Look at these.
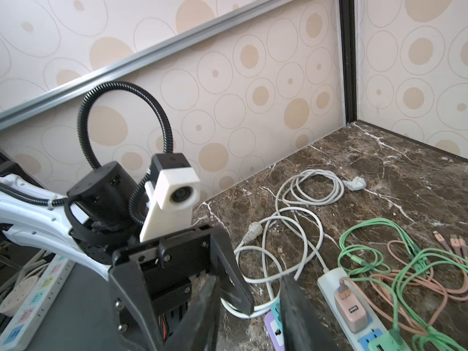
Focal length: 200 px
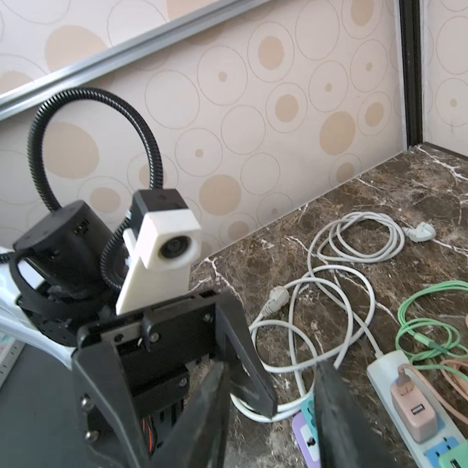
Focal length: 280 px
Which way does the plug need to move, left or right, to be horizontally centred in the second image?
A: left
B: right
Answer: A
